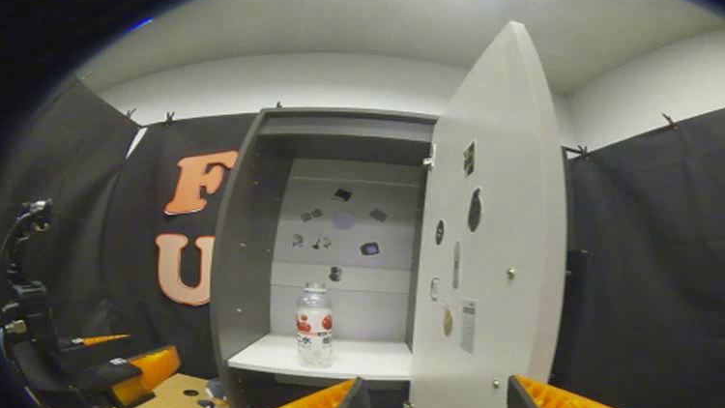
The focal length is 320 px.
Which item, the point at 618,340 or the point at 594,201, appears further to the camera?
the point at 594,201

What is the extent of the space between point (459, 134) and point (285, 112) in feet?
1.506

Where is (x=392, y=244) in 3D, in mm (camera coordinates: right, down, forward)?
(82, 123, 823)

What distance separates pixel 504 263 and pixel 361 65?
2.000m

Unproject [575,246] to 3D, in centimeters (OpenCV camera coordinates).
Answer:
(84.9, 16.0, 101.0)

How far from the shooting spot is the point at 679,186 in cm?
60.0

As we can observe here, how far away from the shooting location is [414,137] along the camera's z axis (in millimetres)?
672

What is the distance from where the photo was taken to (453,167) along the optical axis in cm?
36.5

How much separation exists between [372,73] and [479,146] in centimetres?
181.0

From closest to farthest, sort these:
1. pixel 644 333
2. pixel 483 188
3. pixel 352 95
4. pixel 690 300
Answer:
pixel 483 188 → pixel 690 300 → pixel 644 333 → pixel 352 95

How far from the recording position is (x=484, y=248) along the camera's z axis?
0.734 feet

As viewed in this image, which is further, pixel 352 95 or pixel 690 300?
pixel 352 95

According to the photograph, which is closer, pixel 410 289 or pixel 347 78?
pixel 410 289

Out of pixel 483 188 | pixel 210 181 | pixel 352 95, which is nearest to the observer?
pixel 483 188

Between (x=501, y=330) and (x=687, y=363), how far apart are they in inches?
35.28

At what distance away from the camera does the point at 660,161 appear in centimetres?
69.5

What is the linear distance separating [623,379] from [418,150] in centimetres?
103.9

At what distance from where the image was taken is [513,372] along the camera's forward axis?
0.135 m

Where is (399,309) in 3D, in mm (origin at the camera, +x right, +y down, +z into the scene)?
(93, 318, 768)

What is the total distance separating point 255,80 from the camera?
68.47 inches

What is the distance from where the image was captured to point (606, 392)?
588 millimetres

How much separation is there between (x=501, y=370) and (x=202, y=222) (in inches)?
40.00

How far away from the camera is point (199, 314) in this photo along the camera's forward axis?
878 mm
